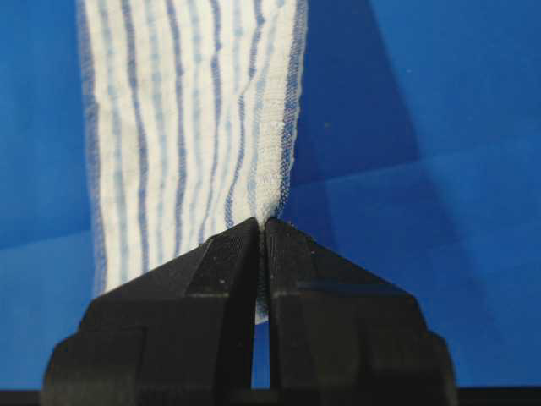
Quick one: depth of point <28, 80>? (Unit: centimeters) About 30.9 centimeters.
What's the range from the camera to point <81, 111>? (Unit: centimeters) About 29.2 centimeters.
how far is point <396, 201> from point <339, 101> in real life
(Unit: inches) About 2.4 inches.
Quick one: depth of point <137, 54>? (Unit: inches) About 11.2 inches.
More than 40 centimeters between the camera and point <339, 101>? No.
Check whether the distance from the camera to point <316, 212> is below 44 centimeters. Yes.
